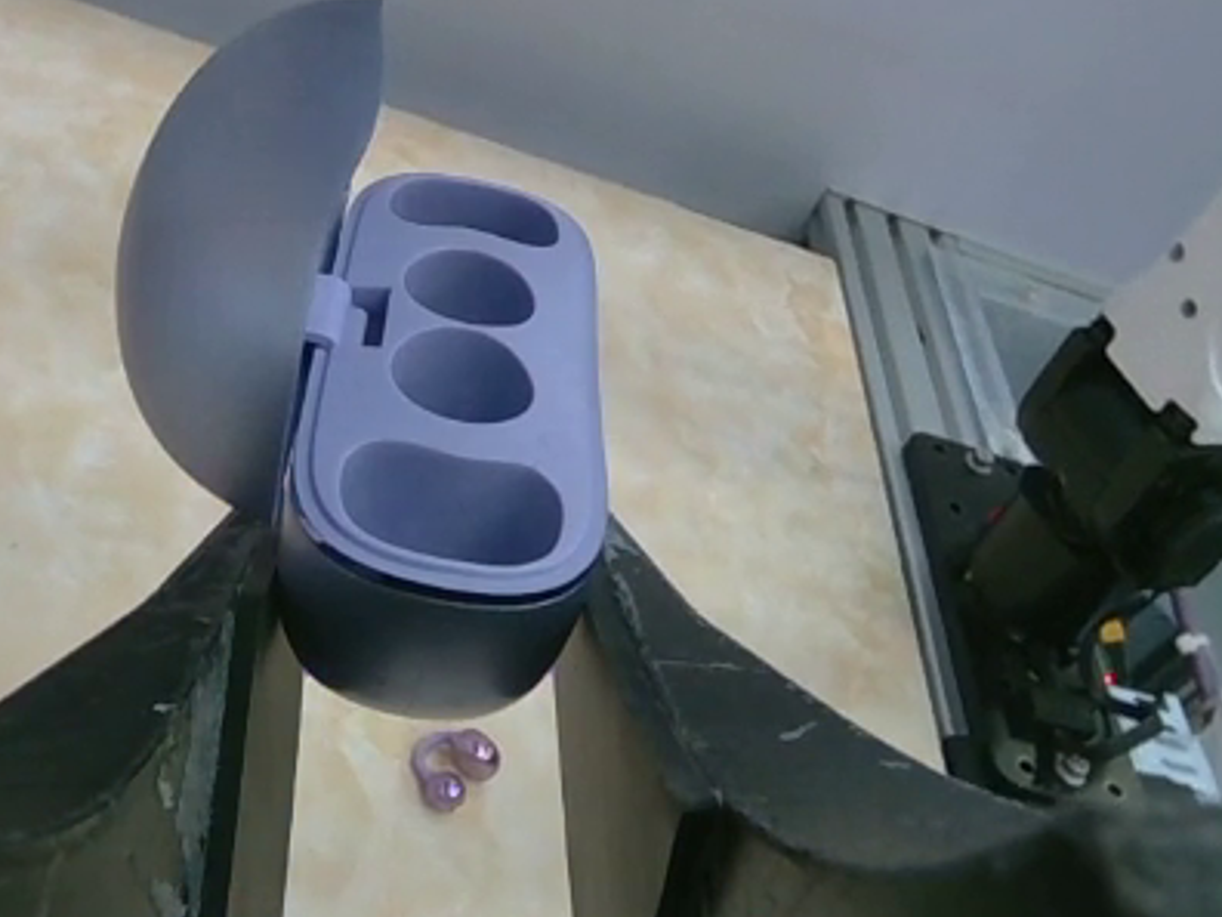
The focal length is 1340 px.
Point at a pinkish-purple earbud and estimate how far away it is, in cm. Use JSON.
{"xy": [452, 757], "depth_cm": 45.3}
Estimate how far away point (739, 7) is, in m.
0.759
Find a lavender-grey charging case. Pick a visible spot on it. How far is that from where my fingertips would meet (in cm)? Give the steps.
Where the fingertips would meet: at (422, 538), depth ≈ 14.9 cm
Lavender-grey charging case: at (359, 341), depth ≈ 12.1 cm
Ahead = object depth − fingertip depth = 12.1 − 14.9 = -2.8 cm
Right of the fingertips ≈ -0.6 cm
Down from the fingertips ≈ -2.1 cm
Total distance = √(ahead² + right² + down²) = √((-2.8)² + (-0.6)² + (-2.1)²) = 3.6 cm
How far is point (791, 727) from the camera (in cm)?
8.5
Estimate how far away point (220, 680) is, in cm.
9.4
